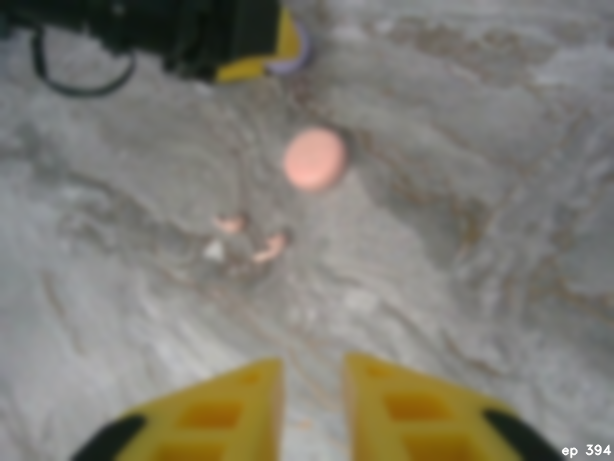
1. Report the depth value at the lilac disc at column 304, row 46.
12.4 inches
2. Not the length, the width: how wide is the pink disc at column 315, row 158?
1.9 inches
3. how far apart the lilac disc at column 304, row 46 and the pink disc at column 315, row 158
4.3 inches
